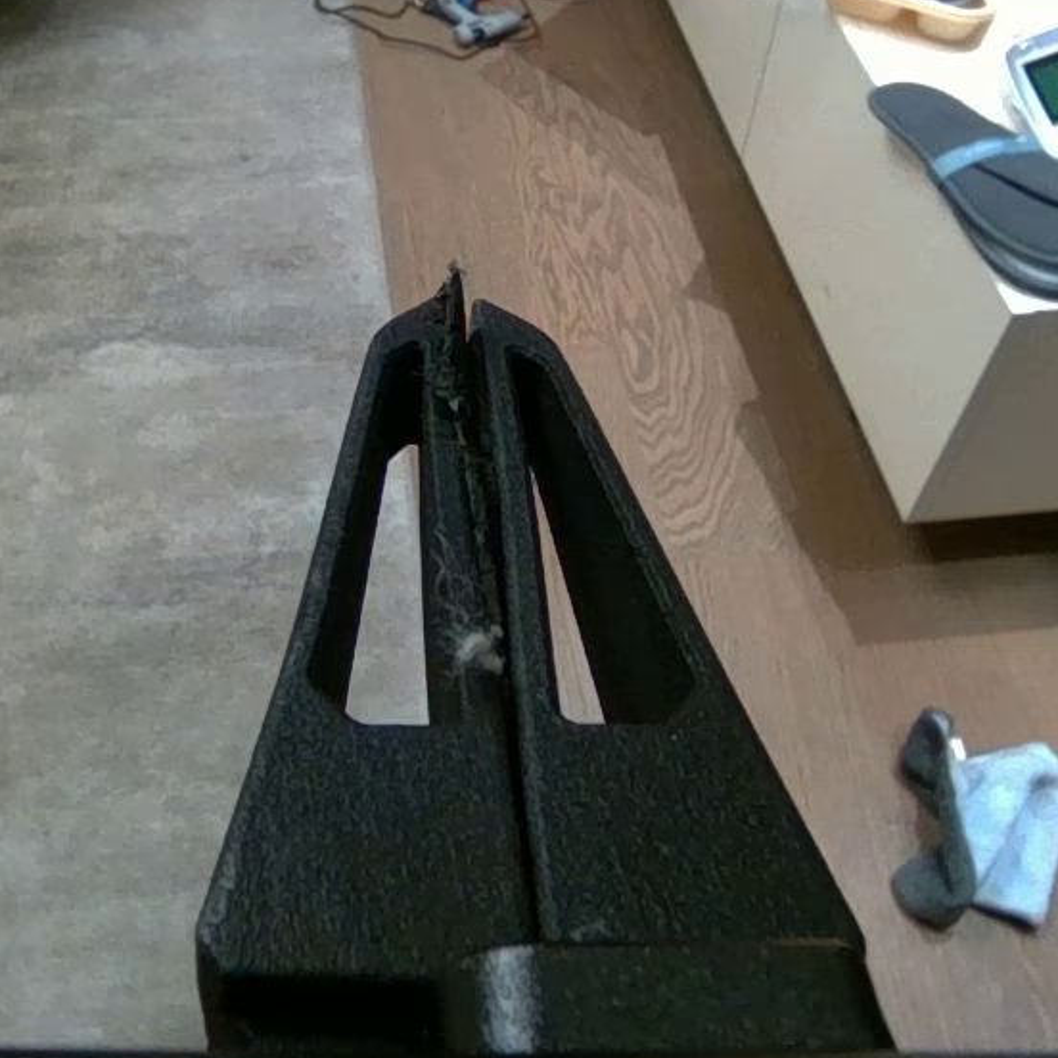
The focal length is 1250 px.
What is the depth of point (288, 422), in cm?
144.5
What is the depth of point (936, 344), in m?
1.107
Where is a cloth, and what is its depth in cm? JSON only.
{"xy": [995, 794], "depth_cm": 107.4}
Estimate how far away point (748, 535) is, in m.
1.329
